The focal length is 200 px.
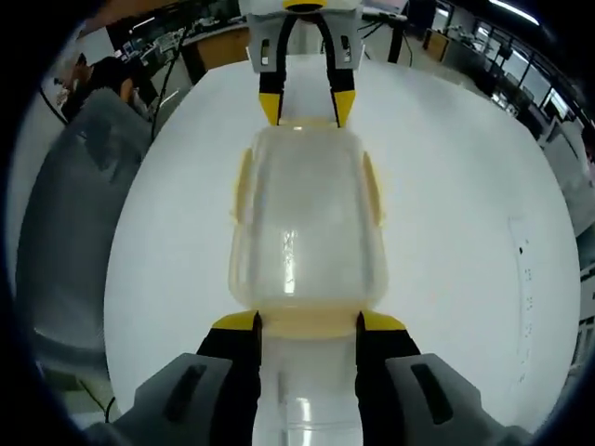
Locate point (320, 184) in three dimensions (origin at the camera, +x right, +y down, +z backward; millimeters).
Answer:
(12, -33, -154)

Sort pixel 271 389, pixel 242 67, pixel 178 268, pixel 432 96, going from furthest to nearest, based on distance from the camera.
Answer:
pixel 242 67, pixel 432 96, pixel 178 268, pixel 271 389

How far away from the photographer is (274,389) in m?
0.12

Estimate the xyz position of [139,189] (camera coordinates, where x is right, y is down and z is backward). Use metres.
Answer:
(-0.244, -0.054, -0.210)

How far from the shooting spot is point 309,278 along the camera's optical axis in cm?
12.9

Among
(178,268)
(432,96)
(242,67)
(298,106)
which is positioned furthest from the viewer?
(242,67)

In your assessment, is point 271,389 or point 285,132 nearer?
point 271,389

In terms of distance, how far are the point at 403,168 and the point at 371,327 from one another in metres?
0.18

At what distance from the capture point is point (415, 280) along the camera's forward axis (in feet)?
0.51

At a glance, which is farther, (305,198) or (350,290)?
(305,198)

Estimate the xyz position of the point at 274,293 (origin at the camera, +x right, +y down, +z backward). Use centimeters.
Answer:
(-2.1, 4.5, -12.6)

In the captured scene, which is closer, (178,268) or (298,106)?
(178,268)

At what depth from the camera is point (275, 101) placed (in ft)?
0.53

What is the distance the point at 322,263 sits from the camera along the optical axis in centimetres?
13.3

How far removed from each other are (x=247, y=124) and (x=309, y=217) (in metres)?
0.19

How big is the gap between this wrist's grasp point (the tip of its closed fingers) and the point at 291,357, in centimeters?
5.8

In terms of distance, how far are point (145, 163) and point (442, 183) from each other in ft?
1.42

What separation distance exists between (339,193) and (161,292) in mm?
200

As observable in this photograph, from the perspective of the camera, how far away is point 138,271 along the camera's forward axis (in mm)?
164

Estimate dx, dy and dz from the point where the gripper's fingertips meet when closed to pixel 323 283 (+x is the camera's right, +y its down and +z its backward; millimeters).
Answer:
(0, -17, 0)

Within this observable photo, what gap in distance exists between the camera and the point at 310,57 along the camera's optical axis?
0.35 m

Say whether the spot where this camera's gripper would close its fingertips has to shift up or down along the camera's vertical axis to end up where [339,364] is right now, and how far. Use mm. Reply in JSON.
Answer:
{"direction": "down", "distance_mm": 59}

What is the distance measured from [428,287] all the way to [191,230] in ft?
0.79

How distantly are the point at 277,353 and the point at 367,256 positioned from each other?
0.352ft

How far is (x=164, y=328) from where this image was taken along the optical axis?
141 mm

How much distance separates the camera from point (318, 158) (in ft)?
0.54

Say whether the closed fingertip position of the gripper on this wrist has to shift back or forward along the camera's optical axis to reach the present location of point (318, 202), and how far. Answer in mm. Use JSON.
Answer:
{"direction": "forward", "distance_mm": 20}
